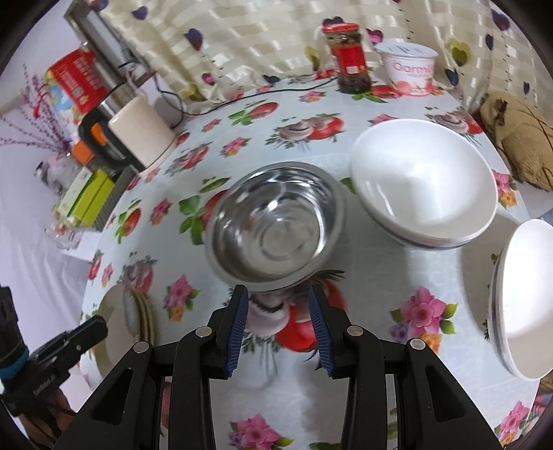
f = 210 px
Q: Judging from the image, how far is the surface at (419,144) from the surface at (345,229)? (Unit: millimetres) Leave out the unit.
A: 103
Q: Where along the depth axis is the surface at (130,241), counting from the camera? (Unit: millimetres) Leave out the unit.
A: 333
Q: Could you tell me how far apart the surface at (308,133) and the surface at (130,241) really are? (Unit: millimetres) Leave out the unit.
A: 362
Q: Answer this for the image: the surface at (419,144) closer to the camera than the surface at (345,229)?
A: yes
